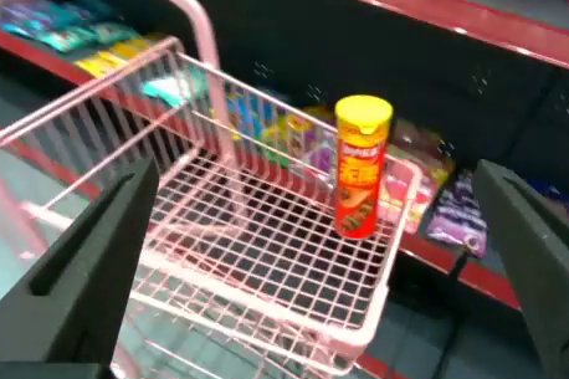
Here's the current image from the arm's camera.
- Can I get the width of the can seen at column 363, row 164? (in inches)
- Roughly 2.4 inches.
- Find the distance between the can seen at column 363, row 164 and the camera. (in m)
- Depth: 0.528 meters.
